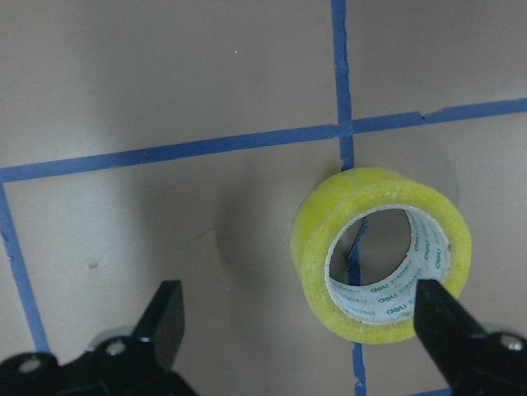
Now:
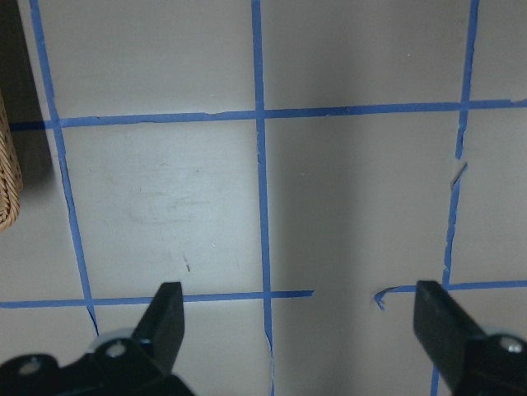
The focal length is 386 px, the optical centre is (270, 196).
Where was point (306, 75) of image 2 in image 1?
[63, 102]
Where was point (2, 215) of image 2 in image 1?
out of view
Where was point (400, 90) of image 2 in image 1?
[233, 113]
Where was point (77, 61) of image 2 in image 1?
out of view
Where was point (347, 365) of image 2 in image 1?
out of view
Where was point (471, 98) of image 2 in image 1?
[353, 117]
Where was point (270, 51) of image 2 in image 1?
out of view
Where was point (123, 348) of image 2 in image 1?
on the gripper
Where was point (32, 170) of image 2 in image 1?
out of view
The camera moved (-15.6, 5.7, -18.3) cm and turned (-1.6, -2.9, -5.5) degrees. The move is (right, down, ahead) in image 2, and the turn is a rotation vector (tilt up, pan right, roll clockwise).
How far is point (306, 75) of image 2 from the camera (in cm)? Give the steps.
Same point in image 1: (63, 102)
Lens distortion: small
Without the rotation = (63, 102) rotated by (1.6, 2.9, 5.5) degrees = (96, 75)
Parallax in x = 96 − 306 = -210 px
Pixels from centre = 96 − 270 = -174 px
Depth = (focal length × move right − pixels from centre × move ahead) / parallax = (386 × (-15.6) − (-174) × (-18.3)) / (-210) = (-6021.6 − 3184.2) / (-210) = -9205.8 / (-210) = 43.8 cm
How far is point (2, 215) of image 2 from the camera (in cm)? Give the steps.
Same point in image 1: out of view, so can't triangulate
Depth ≈ 41.9 cm
